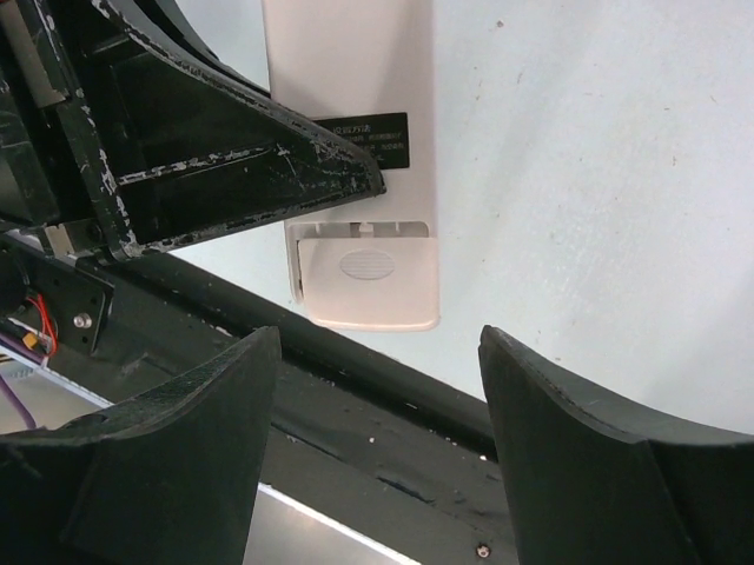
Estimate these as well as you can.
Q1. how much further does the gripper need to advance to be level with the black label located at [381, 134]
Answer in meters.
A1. Around 0.048 meters.

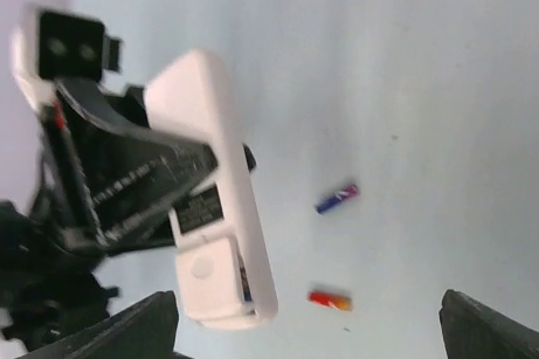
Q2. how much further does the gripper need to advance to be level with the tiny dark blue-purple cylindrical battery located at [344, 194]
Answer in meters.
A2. Around 0.206 meters.

